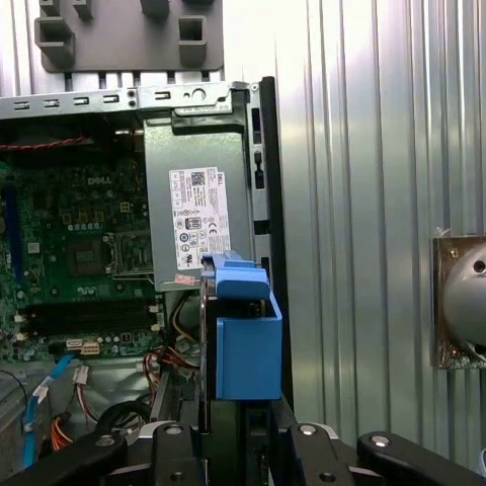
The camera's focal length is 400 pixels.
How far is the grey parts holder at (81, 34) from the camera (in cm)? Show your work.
Actual span ~ 20.2 cm
Edge pixels: (35, 35), (222, 35)
Apparent span = 222 - 35 = 187 px
Depth = focal length * actual span / apparent span = 400 * 20.2 / 187 = 43.2 cm
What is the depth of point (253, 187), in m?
0.30
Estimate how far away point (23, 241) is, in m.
0.45
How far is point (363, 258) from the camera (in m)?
0.47
